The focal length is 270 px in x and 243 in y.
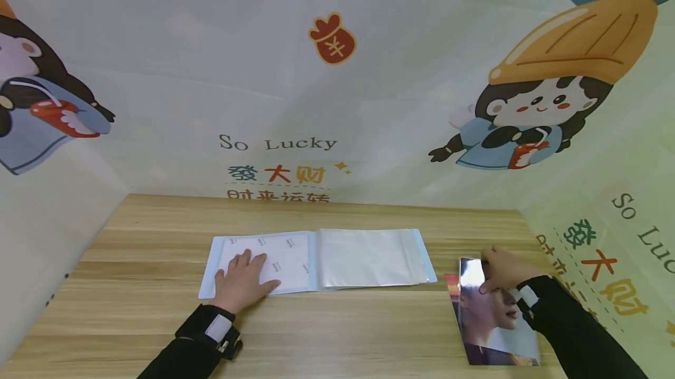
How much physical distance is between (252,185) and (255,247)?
0.517 feet

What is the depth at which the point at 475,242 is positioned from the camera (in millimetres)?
649

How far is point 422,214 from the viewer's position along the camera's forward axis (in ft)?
2.30

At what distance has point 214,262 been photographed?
55.2cm

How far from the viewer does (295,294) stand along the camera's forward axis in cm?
52.1

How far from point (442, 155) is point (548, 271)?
15.47 inches

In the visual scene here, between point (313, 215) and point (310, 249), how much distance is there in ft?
0.34

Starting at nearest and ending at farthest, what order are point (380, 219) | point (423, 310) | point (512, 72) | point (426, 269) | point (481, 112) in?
point (512, 72) → point (481, 112) → point (423, 310) → point (426, 269) → point (380, 219)

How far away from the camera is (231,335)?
40.2 cm

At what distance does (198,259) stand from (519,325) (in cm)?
63.8

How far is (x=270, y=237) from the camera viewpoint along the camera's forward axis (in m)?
0.60

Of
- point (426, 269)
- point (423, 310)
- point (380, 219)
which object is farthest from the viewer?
point (380, 219)

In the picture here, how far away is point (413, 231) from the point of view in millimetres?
650

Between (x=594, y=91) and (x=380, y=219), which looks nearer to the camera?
(x=594, y=91)

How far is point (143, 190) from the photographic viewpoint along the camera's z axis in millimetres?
610

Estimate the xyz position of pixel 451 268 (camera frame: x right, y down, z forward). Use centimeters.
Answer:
(23.1, 19.4, 59.4)

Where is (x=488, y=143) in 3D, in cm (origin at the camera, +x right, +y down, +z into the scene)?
(27.6, -9.7, 52.5)

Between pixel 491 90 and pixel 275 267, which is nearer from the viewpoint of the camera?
pixel 491 90

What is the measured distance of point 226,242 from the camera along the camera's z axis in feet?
1.92

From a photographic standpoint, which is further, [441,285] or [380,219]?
[380,219]

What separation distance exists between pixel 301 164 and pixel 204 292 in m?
0.33

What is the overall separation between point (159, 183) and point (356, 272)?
0.47 meters

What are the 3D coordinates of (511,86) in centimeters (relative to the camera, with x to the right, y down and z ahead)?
(25.7, -17.5, 42.2)
